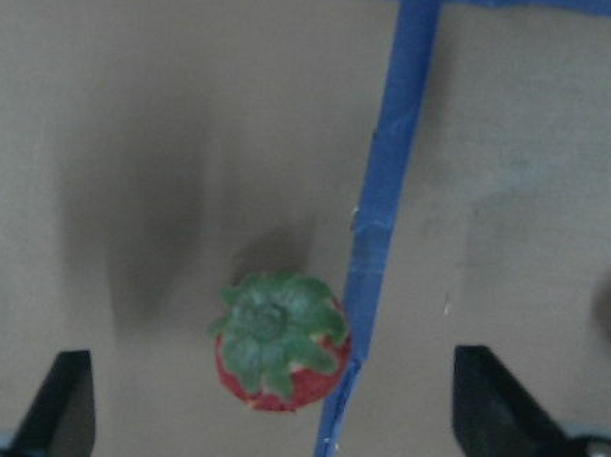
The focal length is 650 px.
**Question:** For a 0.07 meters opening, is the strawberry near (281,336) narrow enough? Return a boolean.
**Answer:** True

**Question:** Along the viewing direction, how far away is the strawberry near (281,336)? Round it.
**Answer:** It's 0.14 meters away.

